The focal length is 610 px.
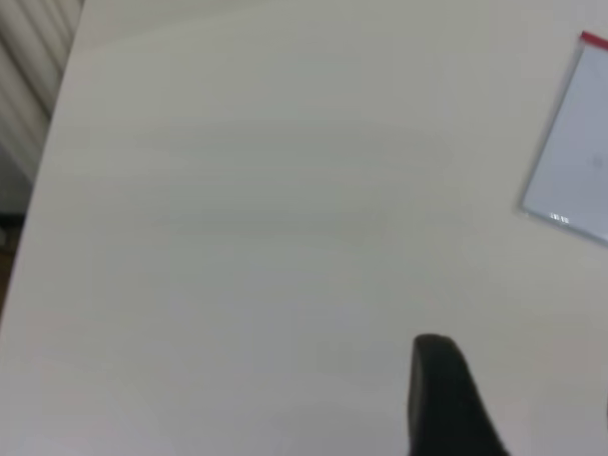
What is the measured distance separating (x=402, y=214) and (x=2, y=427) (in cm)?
39.7

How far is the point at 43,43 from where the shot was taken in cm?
71.7

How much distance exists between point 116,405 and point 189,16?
425 mm

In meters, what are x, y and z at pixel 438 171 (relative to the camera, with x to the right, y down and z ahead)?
(0.132, -0.055, 0.600)

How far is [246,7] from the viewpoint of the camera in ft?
2.279

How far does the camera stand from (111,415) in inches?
20.41

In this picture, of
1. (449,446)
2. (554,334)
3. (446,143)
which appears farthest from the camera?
(446,143)

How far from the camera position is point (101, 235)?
58.7 centimetres

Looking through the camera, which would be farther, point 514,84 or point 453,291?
point 514,84

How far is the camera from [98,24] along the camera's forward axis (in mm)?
694

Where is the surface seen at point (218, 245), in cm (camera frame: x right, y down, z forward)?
(-8.1, 1.7, 57.7)

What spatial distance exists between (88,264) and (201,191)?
12.5 cm

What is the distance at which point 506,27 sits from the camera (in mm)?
666

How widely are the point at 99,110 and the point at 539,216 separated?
454 millimetres

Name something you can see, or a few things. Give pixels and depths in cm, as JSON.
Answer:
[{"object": "bag", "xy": [581, 150], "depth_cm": 60.1}]

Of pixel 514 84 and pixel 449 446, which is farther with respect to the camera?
pixel 514 84

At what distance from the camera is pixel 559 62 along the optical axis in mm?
645

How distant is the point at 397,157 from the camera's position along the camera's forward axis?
0.608 meters
